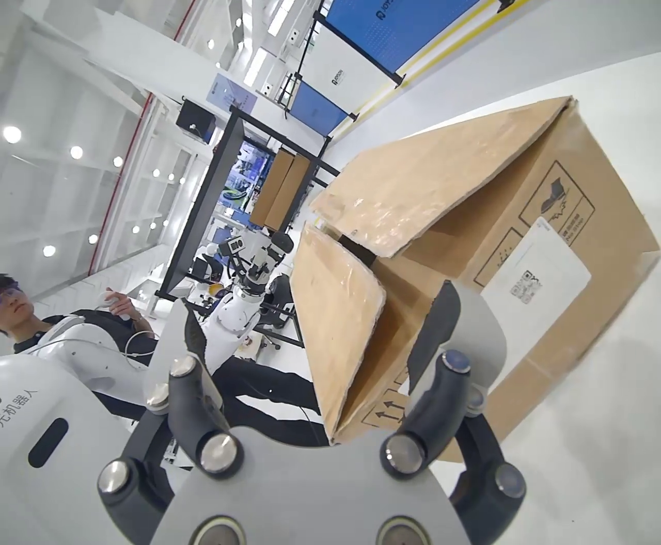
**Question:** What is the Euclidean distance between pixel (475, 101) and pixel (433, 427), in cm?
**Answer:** 200.6 cm.

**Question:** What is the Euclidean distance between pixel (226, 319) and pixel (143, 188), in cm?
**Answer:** 660.9 cm.

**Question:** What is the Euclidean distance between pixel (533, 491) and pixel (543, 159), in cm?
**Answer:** 24.5 cm.

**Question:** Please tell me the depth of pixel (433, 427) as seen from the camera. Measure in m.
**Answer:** 0.062 m.

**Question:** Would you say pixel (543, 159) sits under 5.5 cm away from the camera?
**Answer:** Nope.

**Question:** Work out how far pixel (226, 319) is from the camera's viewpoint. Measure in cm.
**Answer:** 63.8 cm.

